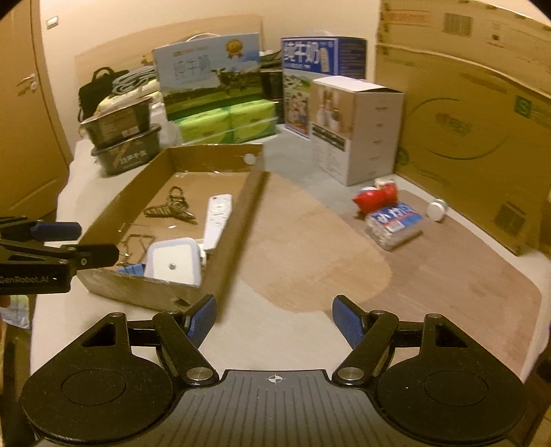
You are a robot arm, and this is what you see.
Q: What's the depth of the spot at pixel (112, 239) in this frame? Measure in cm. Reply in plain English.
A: The spot at pixel (112, 239) is at a depth of 35.1 centimetres.
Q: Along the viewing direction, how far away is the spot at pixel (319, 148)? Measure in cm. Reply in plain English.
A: The distance from the camera to the spot at pixel (319, 148) is 49.1 centimetres.
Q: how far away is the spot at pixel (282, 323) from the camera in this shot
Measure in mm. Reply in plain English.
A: Seen from the camera, the spot at pixel (282, 323) lies at a depth of 267 millimetres.
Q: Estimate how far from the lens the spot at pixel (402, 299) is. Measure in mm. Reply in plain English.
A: The distance from the camera to the spot at pixel (402, 299) is 276 millimetres.
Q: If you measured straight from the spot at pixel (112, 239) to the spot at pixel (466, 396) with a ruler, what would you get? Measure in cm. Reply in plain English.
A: The 3D distance between the spot at pixel (112, 239) and the spot at pixel (466, 396) comes to 43.6 centimetres.
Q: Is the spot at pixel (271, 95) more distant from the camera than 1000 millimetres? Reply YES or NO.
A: NO
